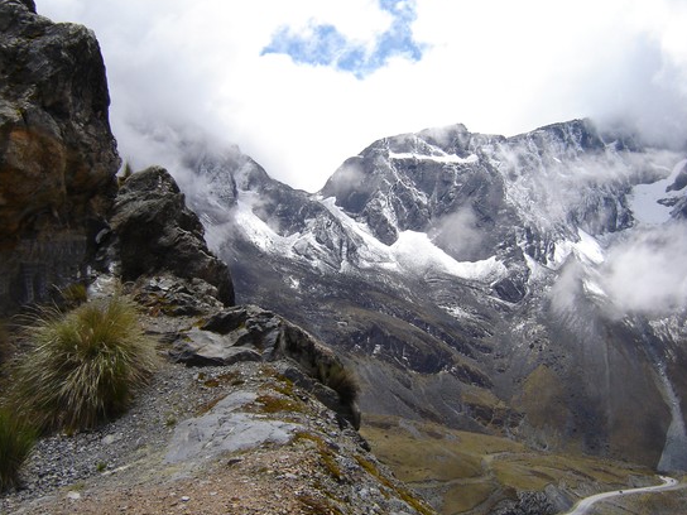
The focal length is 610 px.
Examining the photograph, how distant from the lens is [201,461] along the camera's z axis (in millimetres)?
11851

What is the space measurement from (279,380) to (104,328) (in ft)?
16.8

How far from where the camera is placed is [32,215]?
20.1 metres

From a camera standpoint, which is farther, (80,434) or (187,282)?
(187,282)

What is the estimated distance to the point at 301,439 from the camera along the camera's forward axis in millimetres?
12684

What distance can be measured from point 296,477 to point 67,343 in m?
7.79

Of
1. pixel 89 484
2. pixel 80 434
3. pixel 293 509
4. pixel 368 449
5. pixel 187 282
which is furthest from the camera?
pixel 187 282

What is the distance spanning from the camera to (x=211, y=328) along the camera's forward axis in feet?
68.7

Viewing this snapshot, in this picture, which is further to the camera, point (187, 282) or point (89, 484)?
point (187, 282)

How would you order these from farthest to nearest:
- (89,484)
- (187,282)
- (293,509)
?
(187,282)
(89,484)
(293,509)

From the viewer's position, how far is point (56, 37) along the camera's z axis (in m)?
21.4

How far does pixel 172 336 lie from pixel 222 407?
576cm

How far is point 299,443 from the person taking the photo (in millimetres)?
12449

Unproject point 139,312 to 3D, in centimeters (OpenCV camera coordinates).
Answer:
(-731, 197, 2171)

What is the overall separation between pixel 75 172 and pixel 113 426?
1152cm

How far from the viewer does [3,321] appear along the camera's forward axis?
18324 millimetres

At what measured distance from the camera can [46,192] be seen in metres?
20.1

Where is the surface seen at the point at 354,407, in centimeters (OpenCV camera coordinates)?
(41, 590, 2406)

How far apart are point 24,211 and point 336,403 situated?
40.3ft

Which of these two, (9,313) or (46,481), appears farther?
(9,313)

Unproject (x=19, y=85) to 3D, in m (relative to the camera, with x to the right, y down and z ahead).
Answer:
(-10.69, -5.68, 19.93)

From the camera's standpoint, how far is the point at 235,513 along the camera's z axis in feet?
28.4

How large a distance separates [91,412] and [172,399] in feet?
6.64
